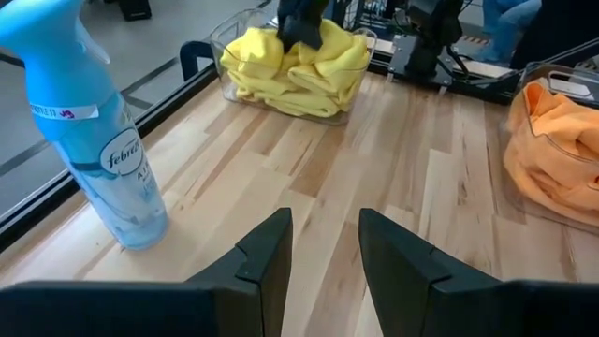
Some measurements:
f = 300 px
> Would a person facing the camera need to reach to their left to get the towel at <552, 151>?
yes
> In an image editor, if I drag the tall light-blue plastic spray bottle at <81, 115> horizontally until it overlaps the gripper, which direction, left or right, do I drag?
right
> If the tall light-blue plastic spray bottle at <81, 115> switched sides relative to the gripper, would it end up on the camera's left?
no
